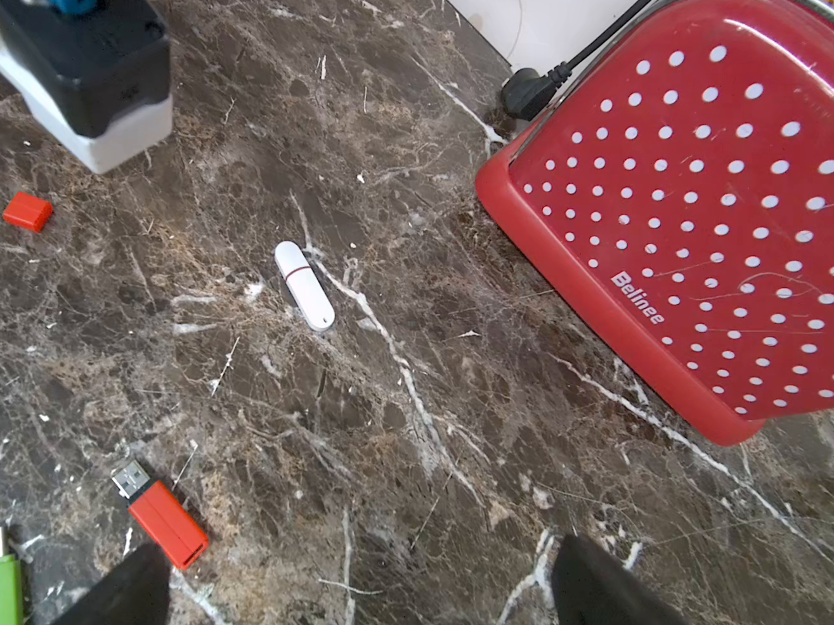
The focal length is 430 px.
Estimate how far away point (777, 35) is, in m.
0.195
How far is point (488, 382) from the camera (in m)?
0.296
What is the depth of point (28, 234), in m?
0.235
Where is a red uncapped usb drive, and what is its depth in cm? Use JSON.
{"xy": [165, 520], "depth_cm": 20.2}
